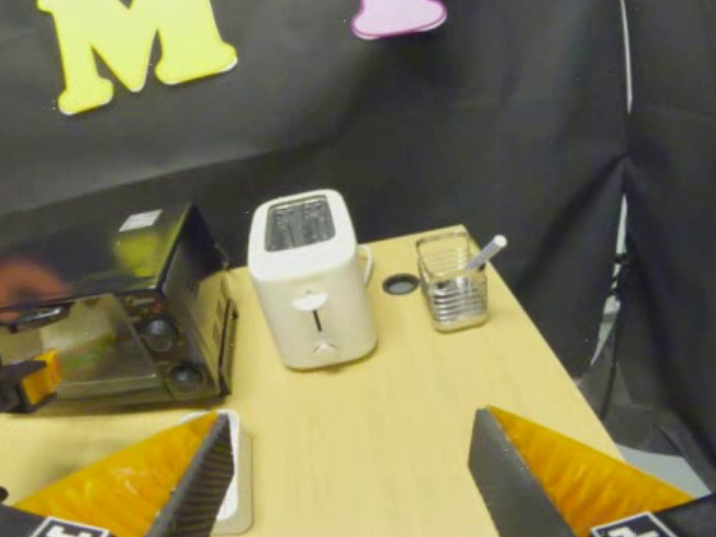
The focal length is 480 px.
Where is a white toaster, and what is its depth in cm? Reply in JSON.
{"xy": [308, 271], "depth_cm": 47.7}
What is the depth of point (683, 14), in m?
0.541
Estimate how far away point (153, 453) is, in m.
0.112
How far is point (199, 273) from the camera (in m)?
0.552
